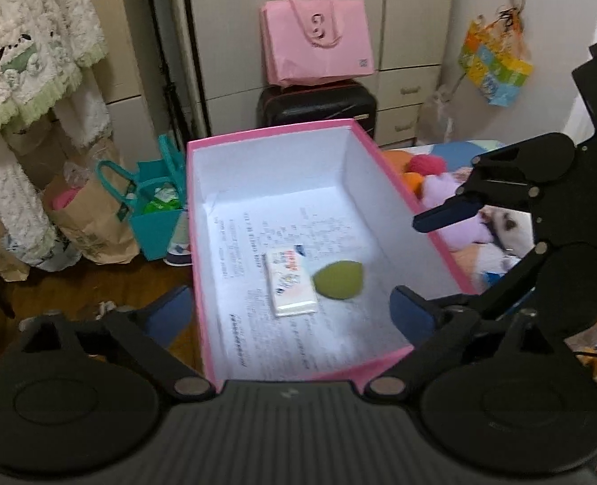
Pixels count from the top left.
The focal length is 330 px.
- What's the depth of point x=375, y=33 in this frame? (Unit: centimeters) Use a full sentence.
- The z-distance from the camera to point x=375, y=33 is 101.3 centimetres.
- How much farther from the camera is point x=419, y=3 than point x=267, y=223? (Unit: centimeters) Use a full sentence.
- Point x=419, y=3 is farther from the camera than point x=267, y=223 by 53.1 centimetres.
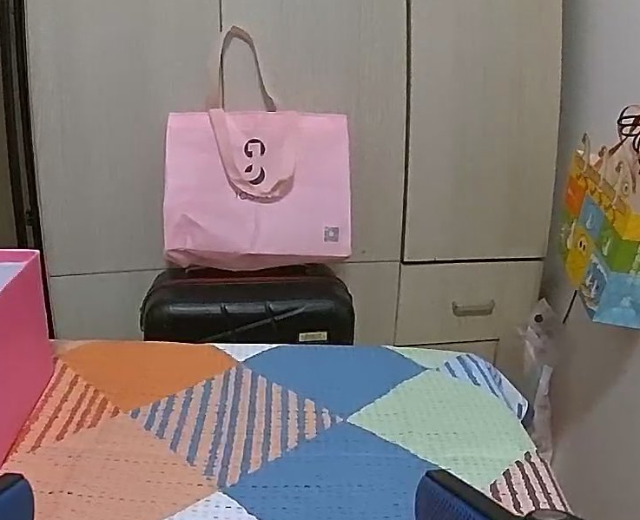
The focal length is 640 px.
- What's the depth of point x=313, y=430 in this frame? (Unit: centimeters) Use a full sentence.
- The z-distance from the camera to point x=313, y=430 is 45.6 centimetres.
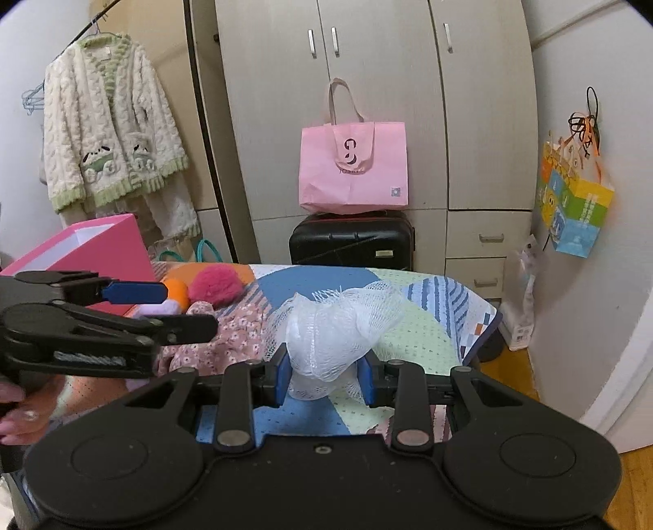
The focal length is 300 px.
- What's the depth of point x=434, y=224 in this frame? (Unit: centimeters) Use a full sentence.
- The z-distance from the camera to point x=434, y=224 is 100.0 centimetres.
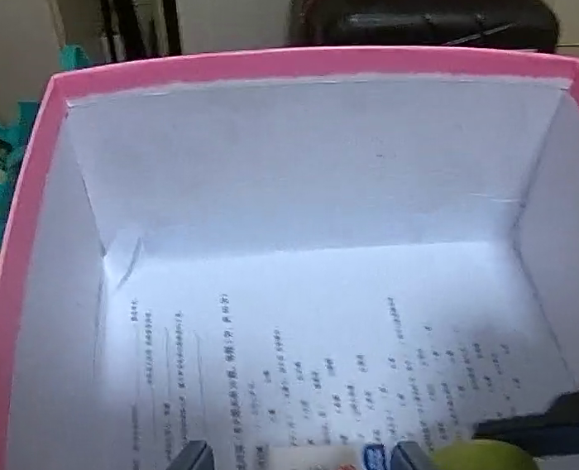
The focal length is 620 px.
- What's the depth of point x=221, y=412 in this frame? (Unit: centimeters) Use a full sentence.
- The z-distance from the camera to point x=221, y=412 is 23.9 centimetres.
